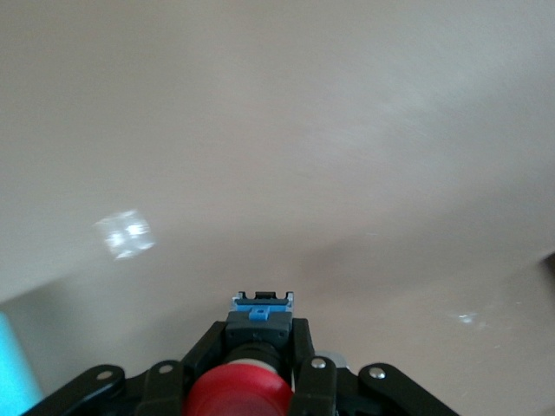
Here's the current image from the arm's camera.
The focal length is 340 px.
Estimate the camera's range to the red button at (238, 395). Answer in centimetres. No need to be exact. Along the camera's viewing axis, the red button at (238, 395) is 10 centimetres out.
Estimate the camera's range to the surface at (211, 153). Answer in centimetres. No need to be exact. Along the camera's viewing axis, the surface at (211, 153) is 23 centimetres out.
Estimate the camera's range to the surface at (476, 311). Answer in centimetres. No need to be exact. Along the camera's viewing axis, the surface at (476, 311) is 23 centimetres out.
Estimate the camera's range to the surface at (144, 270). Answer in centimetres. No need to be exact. Along the camera's viewing axis, the surface at (144, 270) is 24 centimetres out.
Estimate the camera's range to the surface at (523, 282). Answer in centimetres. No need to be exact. Along the camera's viewing axis, the surface at (523, 282) is 23 centimetres out.
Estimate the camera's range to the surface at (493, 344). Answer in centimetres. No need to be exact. Along the camera's viewing axis, the surface at (493, 344) is 23 centimetres out.
